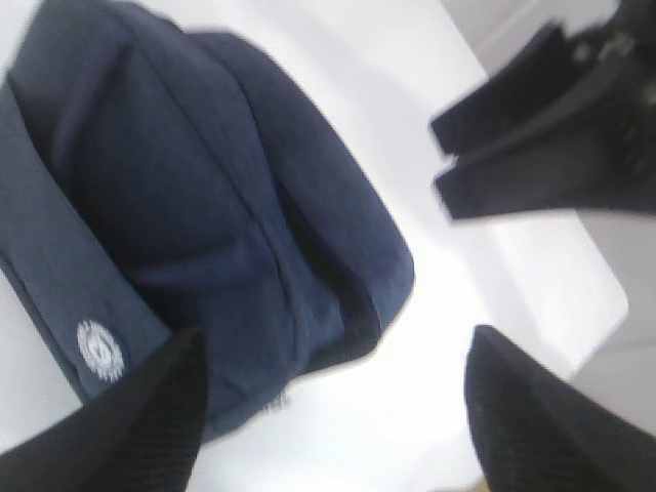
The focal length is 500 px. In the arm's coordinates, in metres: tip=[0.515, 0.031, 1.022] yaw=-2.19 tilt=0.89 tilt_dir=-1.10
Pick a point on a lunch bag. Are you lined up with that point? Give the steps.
Lunch bag: at (205, 185)
Going straight down, the gripper lands at: (131, 411)
Error right in the picture ~ -0.016 m, ignoring height (the point only appears right of the landing spot because of the viewpoint)
Error up in the picture ~ 0.078 m
Picture right, in the arm's axes = (cos(yaw), sin(yaw)) = (cos(-2.19), sin(-2.19)) = (-0.580, -0.814)
Picture up, in the arm's axes = (-sin(yaw), cos(yaw)) = (0.814, -0.580)
Move = error right * picture right + error up * picture up = -0.016 * (-0.580, -0.814) + 0.078 * (0.814, -0.580) = (0.073, -0.032) m
Target = tip + move = (0.515, 0.031) + (0.073, -0.032) = (0.588, -0.001) m
Distance to move = sqrt(0.073**2 + (-0.032)**2) = 0.080 m
Lined up (within 0.02 m)? 0.080 >= 0.02, so no
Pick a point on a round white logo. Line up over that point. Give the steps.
Round white logo: at (100, 350)
Going straight down, the gripper lands at: (131, 411)
Error right in the picture ~ -0.034 m
Error up in the picture ~ 0.026 m
Picture right, in the arm's axes = (cos(yaw), sin(yaw)) = (cos(-2.19), sin(-2.19)) = (-0.580, -0.814)
Picture up, in the arm's axes = (-sin(yaw), cos(yaw)) = (0.814, -0.580)
Move = error right * picture right + error up * picture up = -0.034 * (-0.580, -0.814) + 0.026 * (0.814, -0.580) = (0.041, 0.013) m
Target = tip + move = (0.515, 0.031) + (0.041, 0.013) = (0.556, 0.044) m
Distance to move = sqrt(0.041**2 + 0.013**2) = 0.043 m
Lined up already (within 0.02 m)? 0.043 >= 0.02, so no
